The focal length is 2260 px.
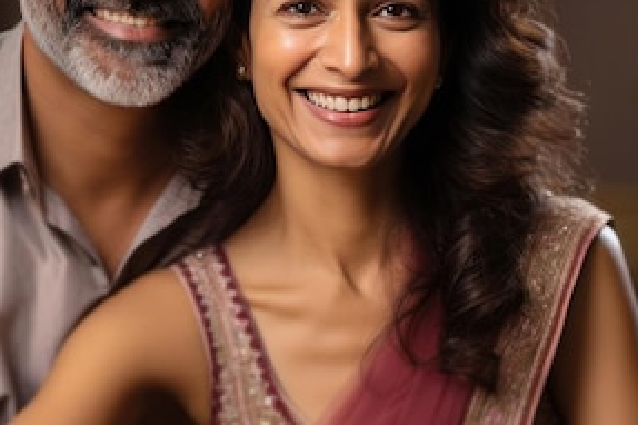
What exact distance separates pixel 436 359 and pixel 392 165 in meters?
0.19

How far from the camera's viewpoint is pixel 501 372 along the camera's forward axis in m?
2.05

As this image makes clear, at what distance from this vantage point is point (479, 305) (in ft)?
6.75

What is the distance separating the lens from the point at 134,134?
2.28m

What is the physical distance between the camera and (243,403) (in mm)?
2067

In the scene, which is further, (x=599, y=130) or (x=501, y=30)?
(x=599, y=130)

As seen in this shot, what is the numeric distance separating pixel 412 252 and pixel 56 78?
0.43 meters

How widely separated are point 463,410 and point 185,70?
1.34ft

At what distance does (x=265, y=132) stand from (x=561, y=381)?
38cm

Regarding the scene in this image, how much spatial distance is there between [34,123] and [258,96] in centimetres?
37

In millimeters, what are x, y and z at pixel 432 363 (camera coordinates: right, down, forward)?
(102, 136, 2054)

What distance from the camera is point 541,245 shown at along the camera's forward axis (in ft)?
6.82

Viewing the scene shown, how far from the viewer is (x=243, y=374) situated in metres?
2.07

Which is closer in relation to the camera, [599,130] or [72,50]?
[72,50]

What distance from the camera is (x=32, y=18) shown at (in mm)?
2207

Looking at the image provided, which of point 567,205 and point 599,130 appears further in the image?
point 599,130

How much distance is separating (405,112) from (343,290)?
0.20 meters

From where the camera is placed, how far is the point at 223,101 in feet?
7.19

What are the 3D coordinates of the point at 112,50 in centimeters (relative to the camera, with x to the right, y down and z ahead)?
(-20, -15, 213)

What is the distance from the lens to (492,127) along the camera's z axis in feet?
6.93

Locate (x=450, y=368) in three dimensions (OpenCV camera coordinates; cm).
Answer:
(12, 14, 205)
